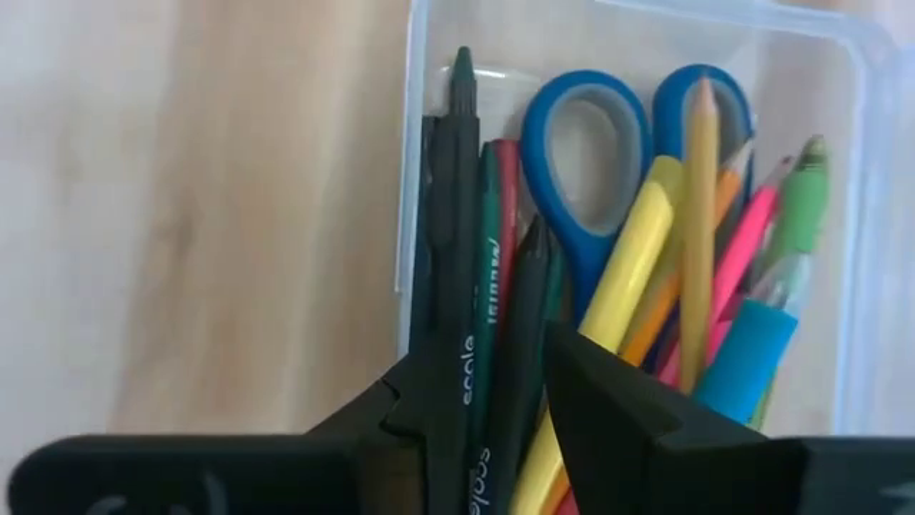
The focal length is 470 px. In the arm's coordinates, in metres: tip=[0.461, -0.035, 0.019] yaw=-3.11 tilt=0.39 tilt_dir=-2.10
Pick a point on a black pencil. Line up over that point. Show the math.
Black pencil: pixel (522, 302)
Where the gripper would land: (489, 329)
Gap right in the picture ~ 0.009 m
Gap up in the picture ~ 0.007 m
Picture right, in the arm's axes = (cos(yaw), sin(yaw)) = (cos(-3.11), sin(-3.11)) = (-1.000, -0.032)
Picture up, in the arm's axes = (-sin(yaw), cos(yaw)) = (0.032, -1.000)
Move = gap right * picture right + gap up * picture up = 0.009 * (-1.000, -0.032) + 0.007 * (0.032, -1.000) = (-0.009, -0.007) m
Goal = tip + move = (0.461, -0.035) + (-0.009, -0.007) = (0.452, -0.042) m
Length of the move = sqrt((-0.009)**2 + (-0.007)**2) = 0.011 m
Lined up to begin with (within 0.02 m)? 0.011 < 0.02, so yes
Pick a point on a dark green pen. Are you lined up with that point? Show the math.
Dark green pen: pixel (489, 236)
Where the gripper would land: (489, 329)
Gap right in the picture ~ 0.000 m
Gap up in the picture ~ 0.024 m
Picture right, in the arm's axes = (cos(yaw), sin(yaw)) = (cos(-3.11), sin(-3.11)) = (-1.000, -0.032)
Picture up, in the arm's axes = (-sin(yaw), cos(yaw)) = (0.032, -1.000)
Move = gap right * picture right + gap up * picture up = 0.000 * (-1.000, -0.032) + 0.024 * (0.032, -1.000) = (0.001, -0.024) m
Goal = tip + move = (0.461, -0.035) + (0.001, -0.024) = (0.462, -0.059) m
Length of the move = sqrt(0.001**2 + (-0.024)**2) = 0.024 m
Lined up (within 0.02 m)? 0.024 >= 0.02, so no
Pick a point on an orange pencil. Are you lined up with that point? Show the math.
Orange pencil: pixel (728, 189)
Where the gripper would land: (489, 329)
Gap right in the picture ~ 0.071 m
Gap up in the picture ~ 0.039 m
Picture right, in the arm's axes = (cos(yaw), sin(yaw)) = (cos(-3.11), sin(-3.11)) = (-1.000, -0.032)
Picture up, in the arm's axes = (-sin(yaw), cos(yaw)) = (0.032, -1.000)
Move = gap right * picture right + gap up * picture up = 0.071 * (-1.000, -0.032) + 0.039 * (0.032, -1.000) = (-0.070, -0.041) m
Goal = tip + move = (0.461, -0.035) + (-0.070, -0.041) = (0.391, -0.076) m
Length of the move = sqrt((-0.070)**2 + (-0.041)**2) = 0.081 m
Lined up (within 0.02 m)? 0.081 >= 0.02, so no
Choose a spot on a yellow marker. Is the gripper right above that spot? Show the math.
Yellow marker: pixel (629, 272)
Where the gripper would land: (489, 329)
Gap right in the picture ~ 0.037 m
Gap up in the picture ~ 0.015 m
Picture right, in the arm's axes = (cos(yaw), sin(yaw)) = (cos(-3.11), sin(-3.11)) = (-1.000, -0.032)
Picture up, in the arm's axes = (-sin(yaw), cos(yaw)) = (0.032, -1.000)
Move = gap right * picture right + gap up * picture up = 0.037 * (-1.000, -0.032) + 0.015 * (0.032, -1.000) = (-0.037, -0.016) m
Goal = tip + move = (0.461, -0.035) + (-0.037, -0.016) = (0.424, -0.051) m
Length of the move = sqrt((-0.037)**2 + (-0.016)**2) = 0.040 m
Lined up (within 0.02 m)? 0.040 >= 0.02, so no
